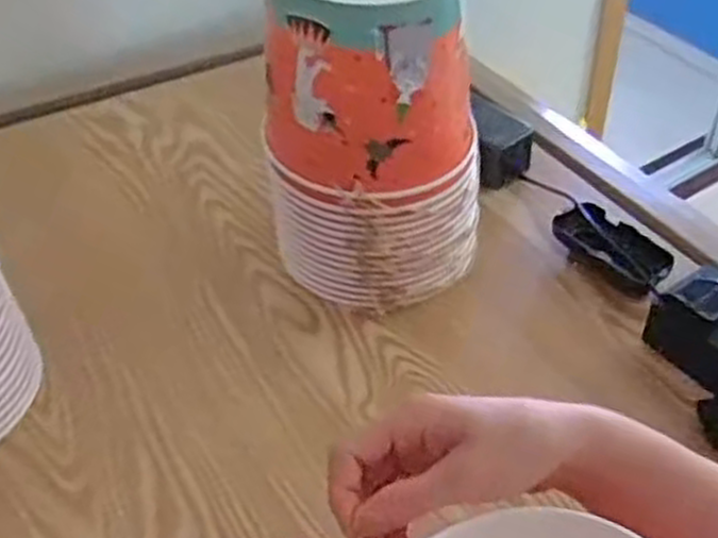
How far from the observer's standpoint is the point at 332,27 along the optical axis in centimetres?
53.4

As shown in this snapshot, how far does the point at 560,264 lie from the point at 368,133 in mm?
223

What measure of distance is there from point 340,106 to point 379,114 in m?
0.025

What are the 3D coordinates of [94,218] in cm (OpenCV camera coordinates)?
(-22.0, -4.0, 77.8)

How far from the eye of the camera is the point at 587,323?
2.156 ft

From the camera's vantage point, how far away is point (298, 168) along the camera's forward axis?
23.95 inches

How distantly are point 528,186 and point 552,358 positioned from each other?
0.184m

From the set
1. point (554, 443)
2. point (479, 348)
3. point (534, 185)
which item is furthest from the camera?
point (534, 185)

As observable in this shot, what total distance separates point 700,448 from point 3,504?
458 mm

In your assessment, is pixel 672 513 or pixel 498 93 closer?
pixel 672 513

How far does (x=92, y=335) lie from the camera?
26.82 inches

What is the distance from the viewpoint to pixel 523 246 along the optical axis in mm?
720

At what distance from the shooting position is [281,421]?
597 mm

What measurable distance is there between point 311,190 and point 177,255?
17.5cm

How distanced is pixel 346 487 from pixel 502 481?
7.3 centimetres

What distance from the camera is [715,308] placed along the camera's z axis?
58.3 cm

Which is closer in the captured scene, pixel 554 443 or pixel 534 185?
pixel 554 443

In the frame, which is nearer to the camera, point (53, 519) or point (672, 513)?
point (672, 513)

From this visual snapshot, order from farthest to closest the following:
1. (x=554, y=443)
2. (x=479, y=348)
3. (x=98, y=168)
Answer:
(x=98, y=168) > (x=479, y=348) > (x=554, y=443)

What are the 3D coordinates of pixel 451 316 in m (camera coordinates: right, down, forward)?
(0.074, 0.038, 0.662)

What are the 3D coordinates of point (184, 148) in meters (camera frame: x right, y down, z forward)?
(-0.157, -0.110, 0.843)

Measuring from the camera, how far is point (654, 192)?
79.3 cm

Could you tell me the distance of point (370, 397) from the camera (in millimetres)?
608
